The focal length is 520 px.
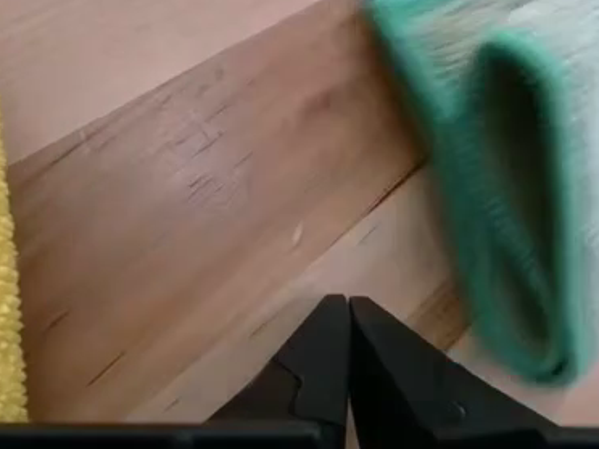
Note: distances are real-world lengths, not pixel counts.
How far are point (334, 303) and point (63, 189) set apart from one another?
51 millimetres

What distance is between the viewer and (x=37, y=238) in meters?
0.078

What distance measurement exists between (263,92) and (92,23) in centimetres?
3.1

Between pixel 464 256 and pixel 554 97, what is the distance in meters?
0.042

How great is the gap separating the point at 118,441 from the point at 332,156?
81 millimetres

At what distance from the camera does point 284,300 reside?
0.101 metres

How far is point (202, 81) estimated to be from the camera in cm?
9.2

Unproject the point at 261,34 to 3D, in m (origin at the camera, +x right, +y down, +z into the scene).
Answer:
(-0.007, -0.035, 0.098)

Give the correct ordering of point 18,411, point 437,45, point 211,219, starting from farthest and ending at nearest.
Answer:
point 437,45, point 211,219, point 18,411

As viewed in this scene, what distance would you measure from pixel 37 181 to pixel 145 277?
0.022 metres

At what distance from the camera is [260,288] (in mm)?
98

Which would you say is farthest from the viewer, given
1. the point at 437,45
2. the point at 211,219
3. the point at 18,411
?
the point at 437,45

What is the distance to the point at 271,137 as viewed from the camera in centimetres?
9.9

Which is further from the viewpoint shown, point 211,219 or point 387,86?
point 387,86

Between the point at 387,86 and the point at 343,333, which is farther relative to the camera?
the point at 387,86

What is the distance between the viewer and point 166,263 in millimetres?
89

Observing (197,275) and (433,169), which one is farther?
(433,169)

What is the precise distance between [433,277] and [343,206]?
1.27 inches

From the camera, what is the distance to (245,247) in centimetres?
9.6

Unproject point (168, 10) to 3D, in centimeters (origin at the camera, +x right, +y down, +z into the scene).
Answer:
(-2.2, -3.6, 8.8)

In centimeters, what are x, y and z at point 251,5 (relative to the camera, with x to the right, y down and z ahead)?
(-0.9, -4.0, 9.6)

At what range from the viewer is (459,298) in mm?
130

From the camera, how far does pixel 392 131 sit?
4.57 inches
